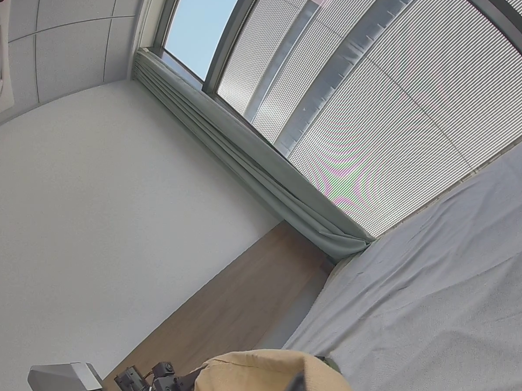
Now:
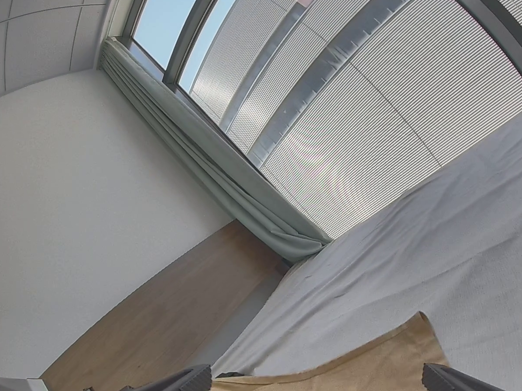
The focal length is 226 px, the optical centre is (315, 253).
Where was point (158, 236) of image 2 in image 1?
[214, 239]
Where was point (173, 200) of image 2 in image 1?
[224, 205]
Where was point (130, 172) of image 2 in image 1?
[179, 179]
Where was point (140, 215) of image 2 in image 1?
[195, 219]
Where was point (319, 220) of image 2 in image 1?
[358, 219]
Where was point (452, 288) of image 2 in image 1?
[500, 279]
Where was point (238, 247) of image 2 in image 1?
[287, 247]
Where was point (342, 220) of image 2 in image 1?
[379, 218]
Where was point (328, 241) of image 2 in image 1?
[372, 240]
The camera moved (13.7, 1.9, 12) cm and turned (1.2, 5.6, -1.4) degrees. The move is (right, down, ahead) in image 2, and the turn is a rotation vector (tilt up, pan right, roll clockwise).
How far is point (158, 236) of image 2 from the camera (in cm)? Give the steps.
Same point in image 1: (214, 239)
Lens distortion: too large to triangulate
Depth ≈ 105.2 cm
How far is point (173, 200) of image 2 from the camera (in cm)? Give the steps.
Same point in image 1: (224, 205)
Lens distortion: too large to triangulate
Depth ≈ 120.4 cm
